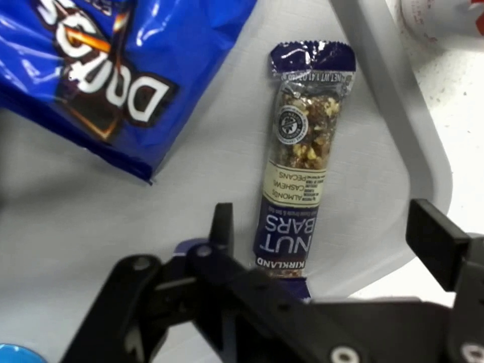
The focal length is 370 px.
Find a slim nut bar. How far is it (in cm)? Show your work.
Position in the image: (302, 161)
Edges: (294, 277), (314, 41)
Span in the image = sqrt((314 - 294)^2 + (277 - 41)^2) = 237 px
Physical span: about 14.2 cm
Depth = focal length * physical span / span in the image = 370 * 14.2 / 237 = 22.2 cm
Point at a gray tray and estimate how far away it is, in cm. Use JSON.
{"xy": [360, 201], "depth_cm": 24.0}
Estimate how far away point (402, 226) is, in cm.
24.9
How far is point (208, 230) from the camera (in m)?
0.235
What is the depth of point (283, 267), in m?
0.230
